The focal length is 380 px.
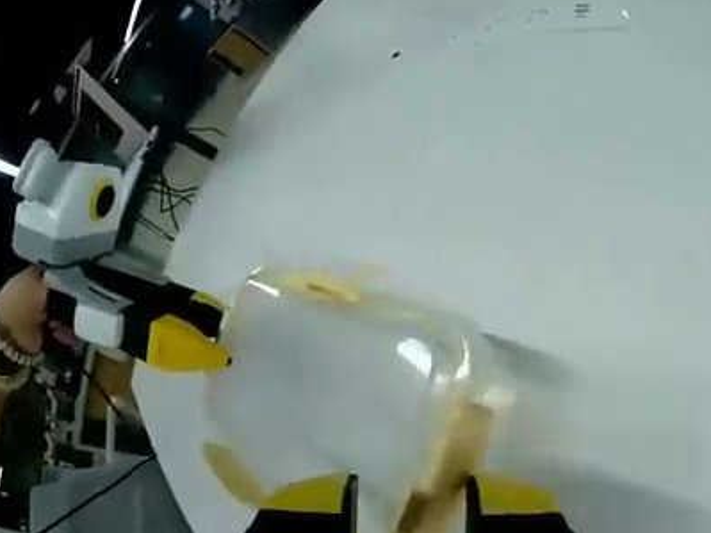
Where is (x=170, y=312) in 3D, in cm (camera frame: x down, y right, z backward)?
(2.9, -13.4, -24.6)

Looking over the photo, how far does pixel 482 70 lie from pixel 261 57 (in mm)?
5306

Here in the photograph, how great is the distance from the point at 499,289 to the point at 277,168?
35.9 centimetres

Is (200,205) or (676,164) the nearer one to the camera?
(676,164)

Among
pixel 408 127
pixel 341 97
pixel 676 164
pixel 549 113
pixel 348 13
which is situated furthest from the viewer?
pixel 348 13

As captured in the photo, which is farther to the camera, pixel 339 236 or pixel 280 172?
pixel 280 172

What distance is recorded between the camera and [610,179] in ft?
0.550

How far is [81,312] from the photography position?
176 millimetres

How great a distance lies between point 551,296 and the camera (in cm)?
17.0

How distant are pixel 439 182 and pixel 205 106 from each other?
18.641ft

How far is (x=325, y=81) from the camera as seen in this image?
19.49 inches

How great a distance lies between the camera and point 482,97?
0.263 metres

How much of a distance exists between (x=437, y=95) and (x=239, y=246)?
0.288 metres

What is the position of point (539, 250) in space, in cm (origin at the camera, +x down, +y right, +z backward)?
(-1.0, 9.7, -18.4)

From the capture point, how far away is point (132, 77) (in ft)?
14.163

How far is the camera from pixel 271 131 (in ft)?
1.823

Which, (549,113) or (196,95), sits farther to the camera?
(196,95)

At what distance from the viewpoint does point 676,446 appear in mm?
99

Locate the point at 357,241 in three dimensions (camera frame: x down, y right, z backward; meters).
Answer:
(-0.019, 0.001, -0.292)

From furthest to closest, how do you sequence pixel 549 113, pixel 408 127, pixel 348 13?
pixel 348 13 → pixel 408 127 → pixel 549 113

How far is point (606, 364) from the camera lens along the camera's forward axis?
0.450 ft

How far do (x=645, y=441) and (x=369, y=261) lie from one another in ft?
0.691

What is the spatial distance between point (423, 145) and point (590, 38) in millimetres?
166
